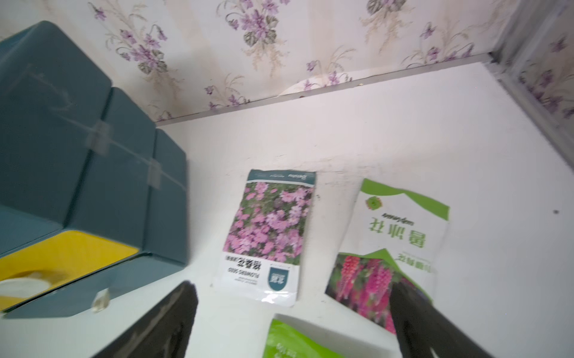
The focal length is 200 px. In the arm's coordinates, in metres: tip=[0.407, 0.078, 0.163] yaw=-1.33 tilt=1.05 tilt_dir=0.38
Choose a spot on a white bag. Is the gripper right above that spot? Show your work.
White bag: pixel (394, 244)
Where the gripper would land: (320, 307)
Offset right in the image ≈ 0.089 m
Offset up in the image ≈ 0.058 m
Image right, in the arm's axes = (cos(yaw), sin(yaw)) = (cos(-1.33), sin(-1.33)) = (0.238, -0.971)
Image up, in the arm's axes = (-sin(yaw), cos(yaw)) = (0.971, 0.238)
Move = offset right · image right + offset up · image up = 0.089 · (0.238, -0.971) + 0.058 · (0.971, 0.238) = (0.077, -0.073) m
Goal = tip + move = (0.407, 0.078) + (0.077, -0.073) = (0.484, 0.005) m
Length of the move = √(0.077² + (-0.073)²) = 0.106 m
Lined up (within 0.02 m)? 0.106 ≥ 0.02, so no
